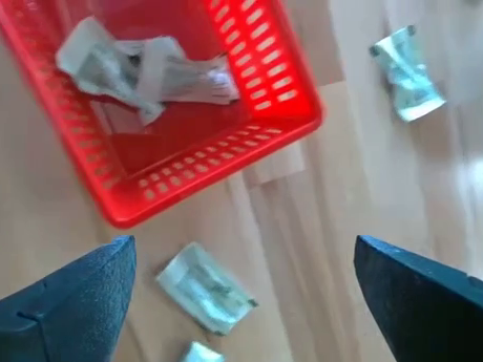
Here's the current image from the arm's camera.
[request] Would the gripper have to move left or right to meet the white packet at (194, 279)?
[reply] left
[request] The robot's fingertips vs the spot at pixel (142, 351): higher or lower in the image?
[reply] Higher
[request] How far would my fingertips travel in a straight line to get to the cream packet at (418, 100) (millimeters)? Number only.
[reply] 207
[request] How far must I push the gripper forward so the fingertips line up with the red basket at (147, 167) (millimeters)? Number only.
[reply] 94
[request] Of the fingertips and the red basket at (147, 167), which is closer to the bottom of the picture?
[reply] The fingertips
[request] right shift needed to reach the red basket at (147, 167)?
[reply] No
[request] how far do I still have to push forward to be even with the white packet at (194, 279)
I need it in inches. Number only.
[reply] 3.2
